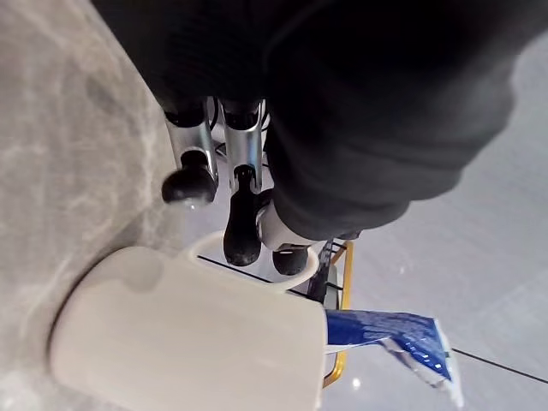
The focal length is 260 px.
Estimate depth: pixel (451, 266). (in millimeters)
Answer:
660 millimeters
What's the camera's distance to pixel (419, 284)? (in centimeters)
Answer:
65.9 centimeters
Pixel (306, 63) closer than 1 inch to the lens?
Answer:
no
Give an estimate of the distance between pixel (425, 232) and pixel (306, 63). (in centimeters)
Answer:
72.6 centimeters
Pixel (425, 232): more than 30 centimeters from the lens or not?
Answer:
yes
